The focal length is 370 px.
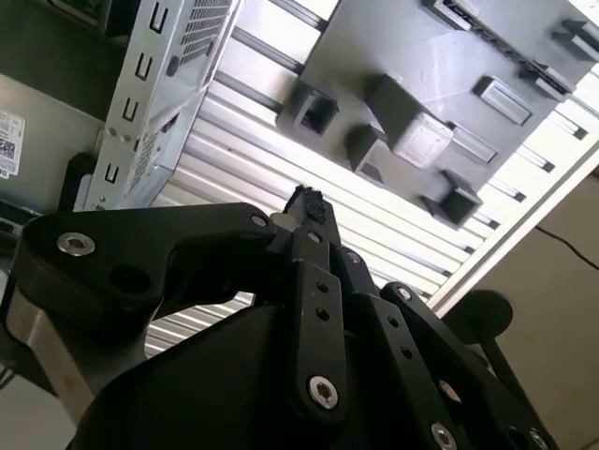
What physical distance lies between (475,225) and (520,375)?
6.142 feet

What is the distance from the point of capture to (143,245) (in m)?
0.077

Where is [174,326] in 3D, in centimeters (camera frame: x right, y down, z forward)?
(-16.4, 13.6, 48.9)

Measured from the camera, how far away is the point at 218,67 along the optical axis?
32.5 centimetres

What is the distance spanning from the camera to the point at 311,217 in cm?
13.8

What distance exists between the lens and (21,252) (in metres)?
0.066

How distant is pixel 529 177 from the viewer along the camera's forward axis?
381 mm

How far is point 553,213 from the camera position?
1333 millimetres

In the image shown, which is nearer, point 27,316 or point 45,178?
point 27,316

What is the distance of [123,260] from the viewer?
7.1cm

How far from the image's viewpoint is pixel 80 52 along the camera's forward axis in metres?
0.251

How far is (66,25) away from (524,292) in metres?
1.752

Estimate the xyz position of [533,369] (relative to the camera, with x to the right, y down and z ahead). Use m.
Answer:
(1.176, 0.726, 1.829)

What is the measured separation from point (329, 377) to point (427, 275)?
16.35 inches

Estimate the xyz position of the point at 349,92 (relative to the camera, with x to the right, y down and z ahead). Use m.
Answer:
(0.046, -0.118, 0.331)

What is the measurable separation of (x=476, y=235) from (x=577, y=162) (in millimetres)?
122

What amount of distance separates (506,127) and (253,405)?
0.369 meters

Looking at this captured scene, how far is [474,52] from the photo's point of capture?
31.1 cm

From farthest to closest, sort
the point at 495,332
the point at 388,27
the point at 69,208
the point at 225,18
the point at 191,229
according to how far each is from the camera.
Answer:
the point at 495,332, the point at 388,27, the point at 225,18, the point at 69,208, the point at 191,229

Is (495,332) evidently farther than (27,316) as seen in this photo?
Yes

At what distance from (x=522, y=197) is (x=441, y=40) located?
194 millimetres

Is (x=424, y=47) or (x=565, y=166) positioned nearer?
(x=424, y=47)

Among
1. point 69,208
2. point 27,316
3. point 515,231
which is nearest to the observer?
point 27,316
